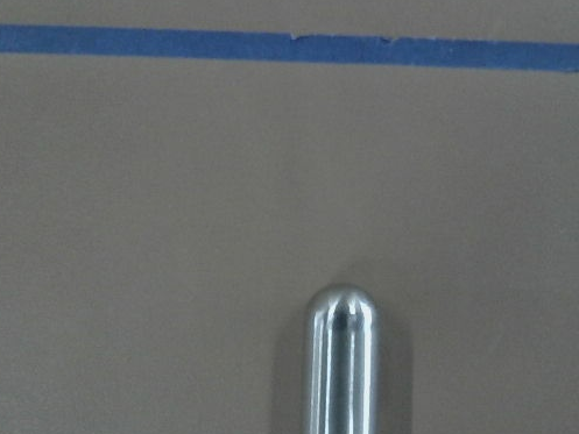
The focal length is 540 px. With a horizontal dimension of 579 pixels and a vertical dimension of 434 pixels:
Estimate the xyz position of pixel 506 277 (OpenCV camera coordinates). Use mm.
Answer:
(75, 21, 184)

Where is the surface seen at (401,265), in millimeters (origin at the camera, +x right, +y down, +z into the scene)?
(39, 17, 186)

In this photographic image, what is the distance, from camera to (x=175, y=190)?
0.19 metres

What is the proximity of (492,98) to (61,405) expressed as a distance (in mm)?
184

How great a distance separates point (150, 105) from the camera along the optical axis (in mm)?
190

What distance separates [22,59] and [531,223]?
184mm

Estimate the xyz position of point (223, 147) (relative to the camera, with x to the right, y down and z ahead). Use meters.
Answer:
(-0.023, -0.024, 0.189)

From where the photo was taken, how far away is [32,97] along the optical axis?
0.19 metres

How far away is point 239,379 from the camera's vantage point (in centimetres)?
18.9

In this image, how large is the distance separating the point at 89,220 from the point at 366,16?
11.8 cm

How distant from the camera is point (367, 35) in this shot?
0.609 ft

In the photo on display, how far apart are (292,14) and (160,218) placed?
0.08 m

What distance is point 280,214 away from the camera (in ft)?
0.62

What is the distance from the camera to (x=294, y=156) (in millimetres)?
187

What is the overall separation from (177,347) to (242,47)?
106 mm

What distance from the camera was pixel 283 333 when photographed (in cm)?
18.8

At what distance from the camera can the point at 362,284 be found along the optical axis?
18.7 centimetres

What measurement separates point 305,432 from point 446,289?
0.227ft
